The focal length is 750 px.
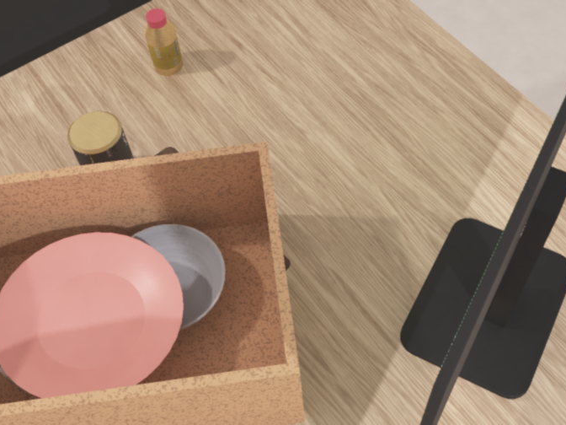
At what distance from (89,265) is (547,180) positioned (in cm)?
56.8

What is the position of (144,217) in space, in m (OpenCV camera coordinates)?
(-0.186, 0.007, 1.015)

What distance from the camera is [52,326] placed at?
92.6cm

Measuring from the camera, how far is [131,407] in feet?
2.59

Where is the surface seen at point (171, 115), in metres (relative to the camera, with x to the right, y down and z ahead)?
(-0.174, -0.150, 1.177)

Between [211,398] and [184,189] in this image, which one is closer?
[211,398]

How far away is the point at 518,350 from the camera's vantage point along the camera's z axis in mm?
933

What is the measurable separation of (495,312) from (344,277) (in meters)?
0.20

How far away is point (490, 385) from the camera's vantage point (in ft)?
2.99

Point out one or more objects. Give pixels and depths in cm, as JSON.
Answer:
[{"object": "monitor", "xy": [467, 259], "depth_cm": 100.5}, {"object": "bottle", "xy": [162, 43], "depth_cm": 116.1}, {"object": "plate", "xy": [87, 315], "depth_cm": 93.5}]

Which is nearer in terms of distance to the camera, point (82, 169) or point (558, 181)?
point (558, 181)

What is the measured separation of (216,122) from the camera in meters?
1.17

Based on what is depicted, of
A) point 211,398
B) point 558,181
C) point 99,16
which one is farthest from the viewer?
point 99,16

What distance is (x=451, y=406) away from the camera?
35.87 inches

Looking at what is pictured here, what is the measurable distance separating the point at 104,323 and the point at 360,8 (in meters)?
0.69

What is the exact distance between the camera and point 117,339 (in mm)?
917

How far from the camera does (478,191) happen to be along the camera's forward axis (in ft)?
3.52

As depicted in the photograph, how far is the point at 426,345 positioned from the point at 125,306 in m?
0.38
